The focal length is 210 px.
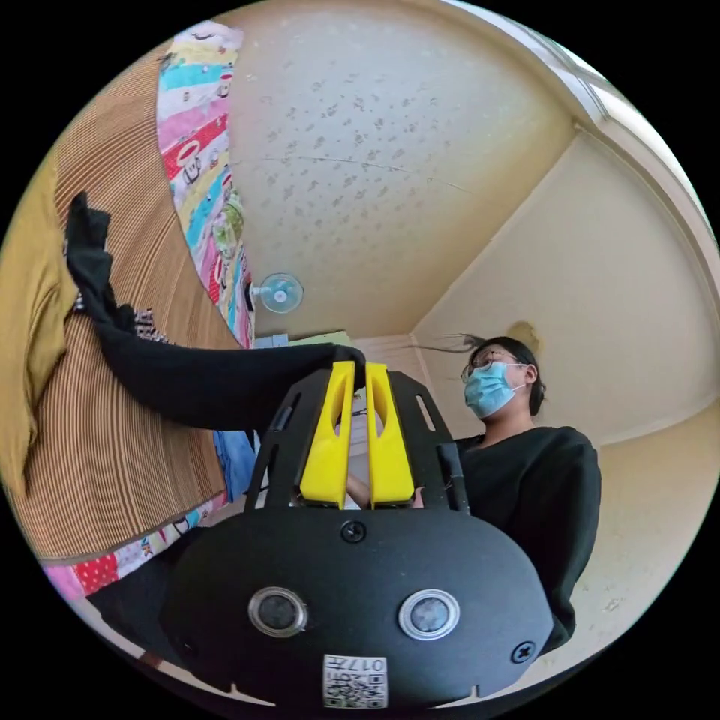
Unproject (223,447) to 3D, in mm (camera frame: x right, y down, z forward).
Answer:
(-559, 311, 696)

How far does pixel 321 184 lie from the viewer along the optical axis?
112.5 cm

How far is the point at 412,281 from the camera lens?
2486 mm

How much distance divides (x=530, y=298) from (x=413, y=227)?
1.37 meters

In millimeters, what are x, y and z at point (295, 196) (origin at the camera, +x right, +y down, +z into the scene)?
(-482, -1219, 1154)

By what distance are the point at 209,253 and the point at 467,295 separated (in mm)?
2736

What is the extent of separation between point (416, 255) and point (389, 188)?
0.89m

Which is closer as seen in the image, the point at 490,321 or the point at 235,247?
the point at 235,247

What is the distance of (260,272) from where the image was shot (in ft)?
5.65

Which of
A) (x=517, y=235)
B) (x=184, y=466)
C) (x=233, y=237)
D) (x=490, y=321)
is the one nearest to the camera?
(x=184, y=466)

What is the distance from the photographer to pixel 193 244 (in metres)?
0.59

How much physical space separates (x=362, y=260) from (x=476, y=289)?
146.4cm

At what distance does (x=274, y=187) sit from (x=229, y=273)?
0.67 meters

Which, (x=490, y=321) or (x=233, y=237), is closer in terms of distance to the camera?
(x=233, y=237)

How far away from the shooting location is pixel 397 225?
1.64 m

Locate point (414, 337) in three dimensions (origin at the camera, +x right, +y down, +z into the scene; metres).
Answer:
(0.926, -0.585, 3.803)

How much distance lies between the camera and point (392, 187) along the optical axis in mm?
1260

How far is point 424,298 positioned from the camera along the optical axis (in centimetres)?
290.9

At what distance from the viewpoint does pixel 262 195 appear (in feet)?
3.48

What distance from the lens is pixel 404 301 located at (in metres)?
2.87

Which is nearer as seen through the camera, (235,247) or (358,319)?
(235,247)

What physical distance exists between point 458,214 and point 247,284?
2050mm

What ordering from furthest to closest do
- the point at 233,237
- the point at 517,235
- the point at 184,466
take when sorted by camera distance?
the point at 517,235 > the point at 233,237 > the point at 184,466
